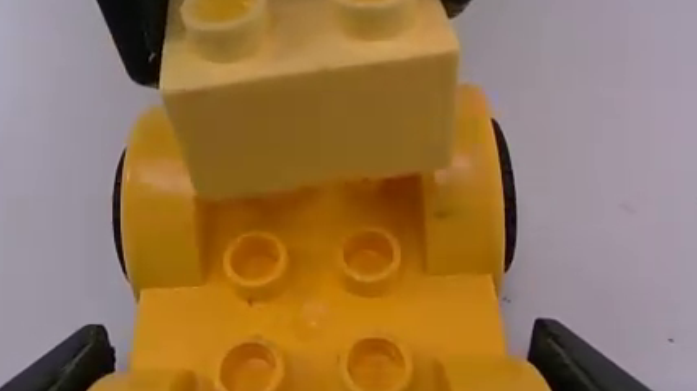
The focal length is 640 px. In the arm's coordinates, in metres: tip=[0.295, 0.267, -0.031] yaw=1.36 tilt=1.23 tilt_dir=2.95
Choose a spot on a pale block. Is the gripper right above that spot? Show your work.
Pale block: at (308, 109)
Going straight down, the gripper lands at: (322, 359)
Error right in the picture ≈ 0.001 m
Error up in the picture ≈ 0.014 m
Picture right, in the arm's axes = (cos(yaw), sin(yaw)) = (cos(1.36), sin(1.36)) = (0.209, 0.978)
Picture up, in the arm's axes = (-sin(yaw), cos(yaw)) = (-0.978, 0.209)
Move = error right * picture right + error up * picture up = 0.001 * (0.209, 0.978) + 0.014 * (-0.978, 0.209) = (-0.013, 0.004) m
Target = tip + move = (0.295, 0.267) + (-0.013, 0.004) = (0.282, 0.271) m
Distance to move = sqrt((-0.013)^2 + 0.004^2) = 0.014 m
Lined up (within 0.02 m)? 0.014 < 0.02, so yes
